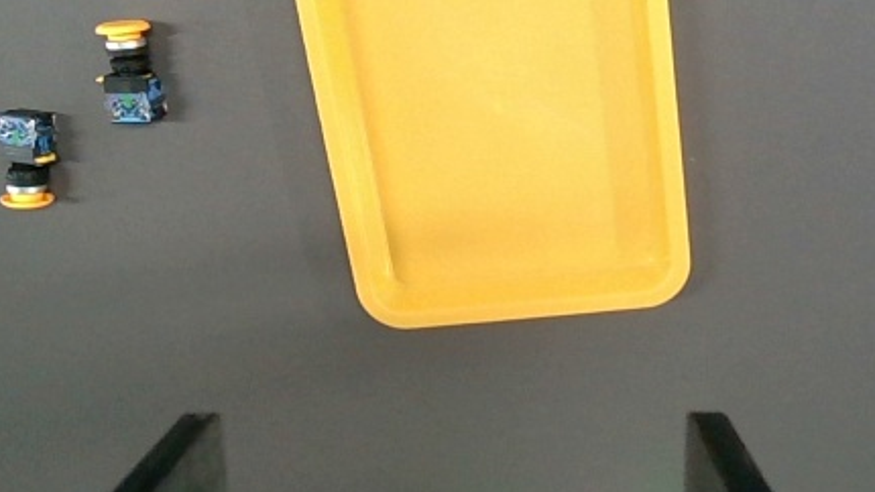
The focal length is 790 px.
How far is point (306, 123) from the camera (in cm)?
63.5
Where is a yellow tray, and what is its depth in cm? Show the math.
Location: (497, 90)
Edges: (319, 117), (677, 78)
Apparent span = sqrt((677 - 319)**2 + (117 - 78)**2) = 360 px
Physical span ~ 27.0 cm
Depth = focal length * physical span / apparent span = 790 * 27.0 / 360 = 59.2 cm
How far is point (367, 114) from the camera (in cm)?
62.4
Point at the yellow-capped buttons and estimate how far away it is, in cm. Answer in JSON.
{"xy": [25, 163], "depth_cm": 64.7}
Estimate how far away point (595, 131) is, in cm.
61.2
